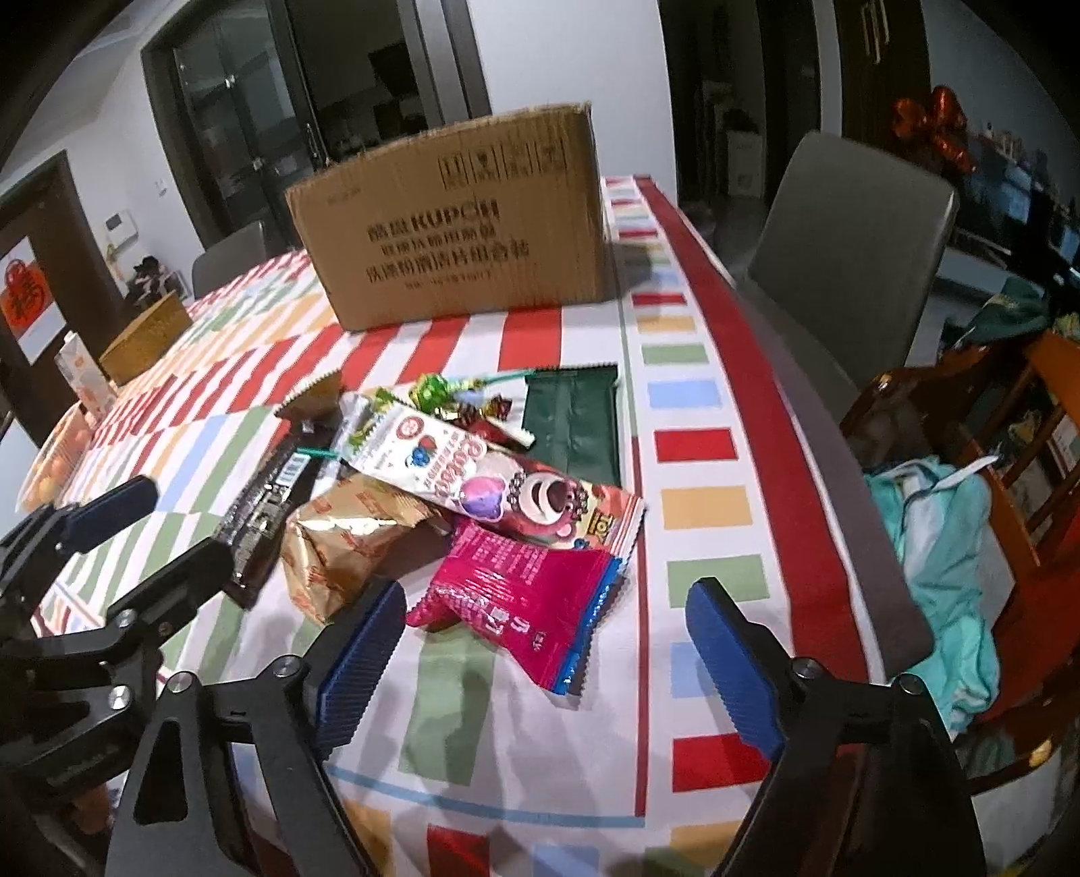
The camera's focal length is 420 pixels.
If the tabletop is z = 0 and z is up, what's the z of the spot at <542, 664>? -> It's 0.6 inches up.
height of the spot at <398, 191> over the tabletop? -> It's 4.6 inches up.
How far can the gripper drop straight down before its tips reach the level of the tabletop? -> The tips are 1.2 inches up.
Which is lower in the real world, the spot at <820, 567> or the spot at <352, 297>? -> It's the spot at <820, 567>.
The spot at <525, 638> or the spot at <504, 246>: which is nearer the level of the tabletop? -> The spot at <525, 638> is lower.
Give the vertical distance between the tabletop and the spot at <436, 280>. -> Its height is 1.6 inches.
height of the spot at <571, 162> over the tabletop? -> It's 4.5 inches up.
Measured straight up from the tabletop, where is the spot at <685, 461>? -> Its height is 0.0 inches.
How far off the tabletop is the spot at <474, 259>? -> Its height is 2.0 inches.
